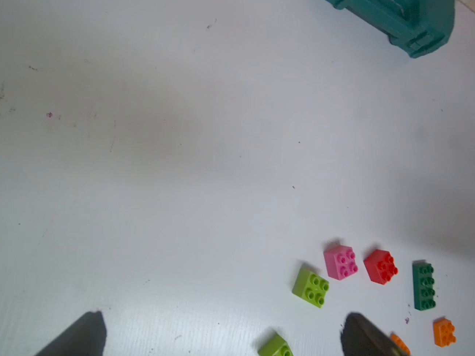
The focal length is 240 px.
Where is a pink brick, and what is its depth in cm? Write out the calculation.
Pixel: (340, 258)
Opposite edges: (326, 266), (354, 259)
Size in pixels = √((354 − 326)² + (266 − 259)²) = 29 px
Physical size ≈ 3.6 cm
Depth = focal length × physical size ÷ size in pixels = 240 × 3.6 ÷ 29 = 29.8 cm
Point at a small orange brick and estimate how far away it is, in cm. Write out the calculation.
Pixel: (445, 329)
Opposite edges: (442, 319), (446, 345)
Size in pixels = √((446 − 442)² + (345 − 319)²) = 26 px
Physical size ≈ 3.9 cm
Depth = focal length × physical size ÷ size in pixels = 240 × 3.9 ÷ 26 = 36.0 cm
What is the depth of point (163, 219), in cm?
25.3
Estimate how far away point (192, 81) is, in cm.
27.4
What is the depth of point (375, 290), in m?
0.348
